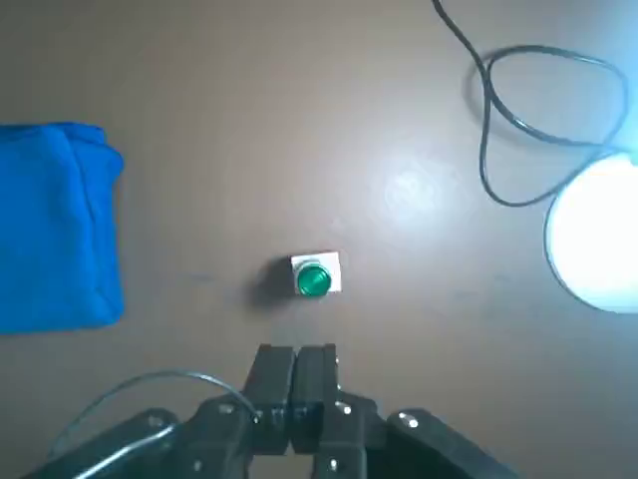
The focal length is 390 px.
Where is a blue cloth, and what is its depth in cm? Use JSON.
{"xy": [61, 169], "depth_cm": 31.4}
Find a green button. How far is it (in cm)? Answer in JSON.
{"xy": [313, 278], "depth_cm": 26.8}
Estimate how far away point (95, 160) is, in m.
0.320
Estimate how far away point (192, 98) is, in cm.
33.3
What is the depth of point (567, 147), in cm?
32.9
